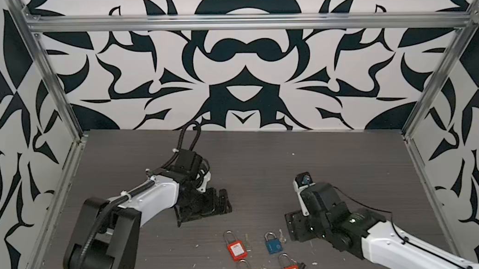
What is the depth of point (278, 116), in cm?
125.1
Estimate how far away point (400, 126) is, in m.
1.290
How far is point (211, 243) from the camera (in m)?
0.961
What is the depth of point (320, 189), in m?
0.665
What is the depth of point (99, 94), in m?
1.157
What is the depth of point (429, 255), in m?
0.517
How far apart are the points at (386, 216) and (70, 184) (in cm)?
92.3
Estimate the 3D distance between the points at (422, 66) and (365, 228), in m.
0.740
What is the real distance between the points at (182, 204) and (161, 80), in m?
0.487
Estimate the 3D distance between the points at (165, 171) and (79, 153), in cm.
62.3
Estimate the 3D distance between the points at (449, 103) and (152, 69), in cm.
92.8
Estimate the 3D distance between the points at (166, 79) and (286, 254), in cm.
65.6
